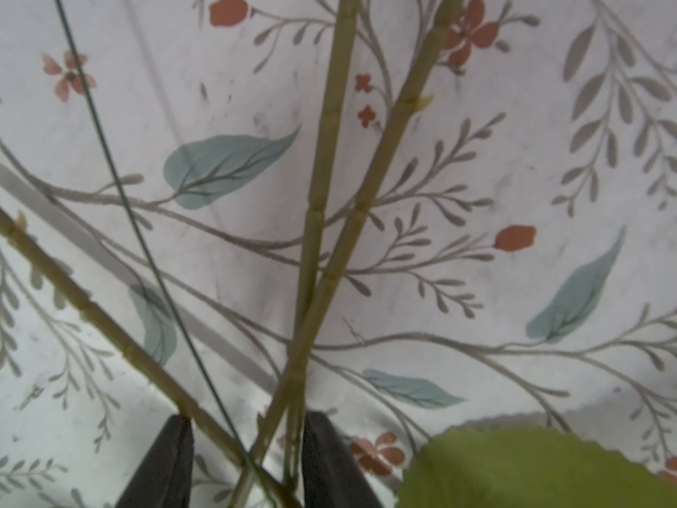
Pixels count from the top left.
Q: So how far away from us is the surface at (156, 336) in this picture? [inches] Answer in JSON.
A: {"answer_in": 3.6}
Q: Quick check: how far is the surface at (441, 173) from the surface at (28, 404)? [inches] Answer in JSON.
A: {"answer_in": 4.8}
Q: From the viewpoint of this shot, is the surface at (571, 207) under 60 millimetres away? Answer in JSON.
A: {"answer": false}
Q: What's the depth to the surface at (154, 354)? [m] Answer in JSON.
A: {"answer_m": 0.092}
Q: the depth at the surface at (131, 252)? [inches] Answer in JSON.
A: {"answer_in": 3.3}
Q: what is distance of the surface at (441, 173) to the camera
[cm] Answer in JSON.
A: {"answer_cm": 9.2}
